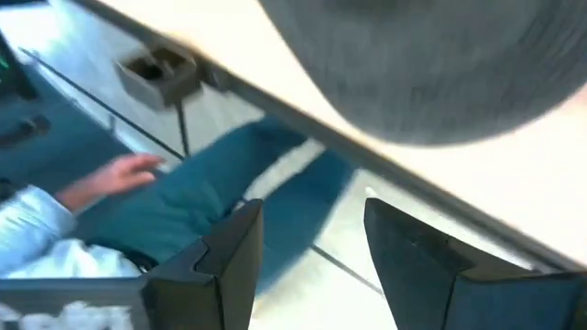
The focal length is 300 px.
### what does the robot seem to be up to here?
it's hard to tell, but the open gripper is by the edge of a work surface and doesn't seem to be holding anything.

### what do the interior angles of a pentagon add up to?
540 degrees

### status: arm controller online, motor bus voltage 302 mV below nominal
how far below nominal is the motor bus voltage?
302 mV

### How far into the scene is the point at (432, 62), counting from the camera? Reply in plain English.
Looking through the camera, the point at (432, 62) is about 0.139 metres away.

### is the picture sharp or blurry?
it's pretty blurry, especially in the background.

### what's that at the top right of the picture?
it's a dark grey object with a rounded edge, but it's too blurry to say exactly what it is.

